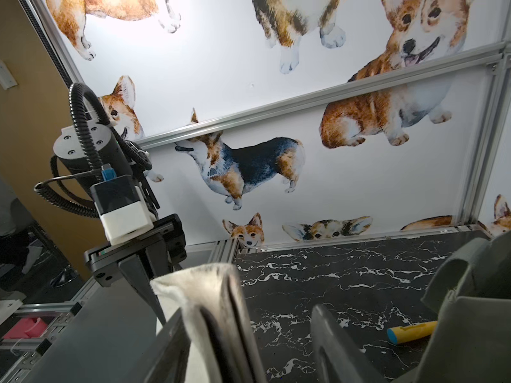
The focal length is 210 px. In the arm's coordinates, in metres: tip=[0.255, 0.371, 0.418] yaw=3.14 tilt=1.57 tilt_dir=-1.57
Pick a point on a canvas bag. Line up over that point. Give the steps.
Canvas bag: pixel (479, 327)
Where the gripper would land: (253, 316)
Error right in the picture ≈ 0.187 m
Error up in the picture ≈ 0.069 m, after correcting for the viewing angle (in raw pixels, the point is below the landing spot)
Picture right, in the arm's axes = (cos(yaw), sin(yaw)) = (cos(3.14), sin(3.14)) = (-1.000, 0.002)
Picture up, in the arm's axes = (-sin(yaw), cos(yaw)) = (-0.002, -1.000)
Move = error right × picture right + error up × picture up = 0.187 × (-1.000, 0.002) + 0.069 × (-0.002, -1.000) = (-0.187, -0.069) m
New position = tip + move = (0.255, 0.371) + (-0.187, -0.069) = (0.068, 0.302) m
Distance to move = √((-0.187)² + (-0.069)²) = 0.199 m
Already lined up (within 0.02 m)? 0.199 ≥ 0.02, so no
